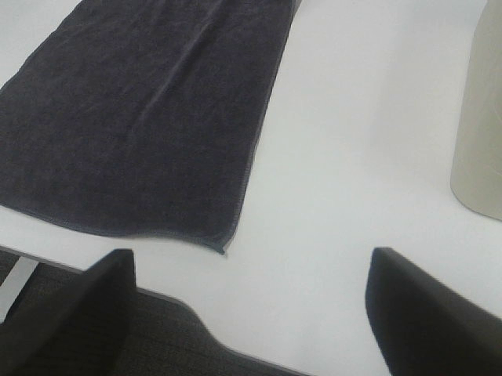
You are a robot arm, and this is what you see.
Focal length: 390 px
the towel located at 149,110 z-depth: 461 mm.
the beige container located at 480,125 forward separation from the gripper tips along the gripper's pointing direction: 227 mm.
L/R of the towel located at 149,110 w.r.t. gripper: Left.
